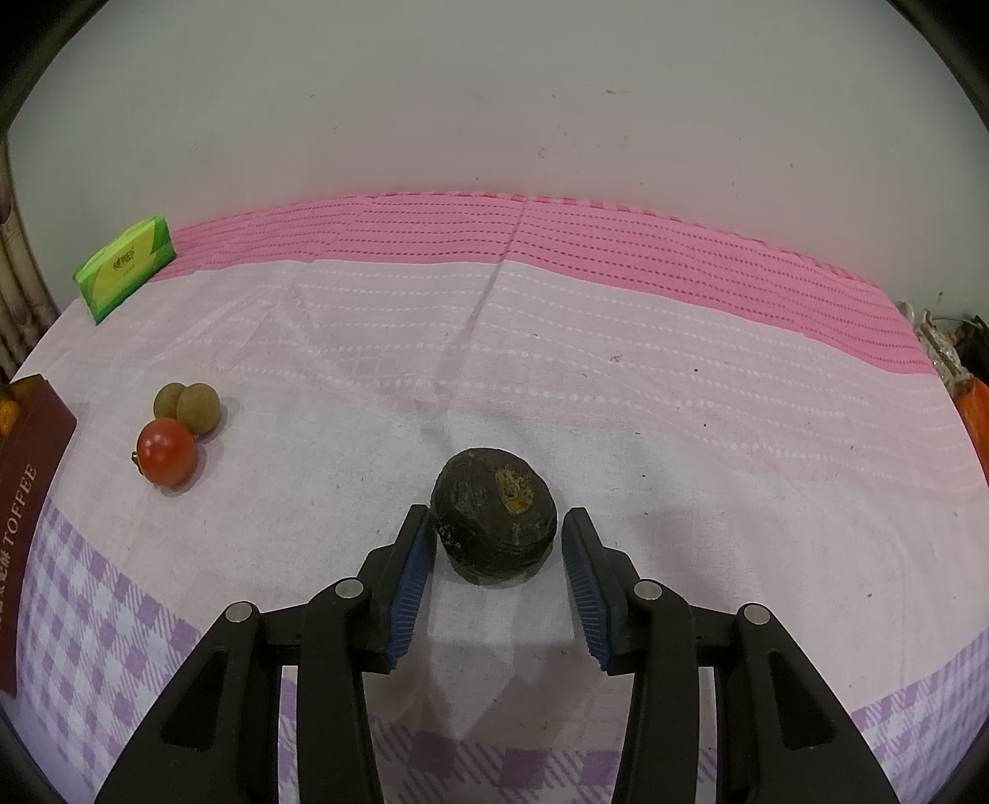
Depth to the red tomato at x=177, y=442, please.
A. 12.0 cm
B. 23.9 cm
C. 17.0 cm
A

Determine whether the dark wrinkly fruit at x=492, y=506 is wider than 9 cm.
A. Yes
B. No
B

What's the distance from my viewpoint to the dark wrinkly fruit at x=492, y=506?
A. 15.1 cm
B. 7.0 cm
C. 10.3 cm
C

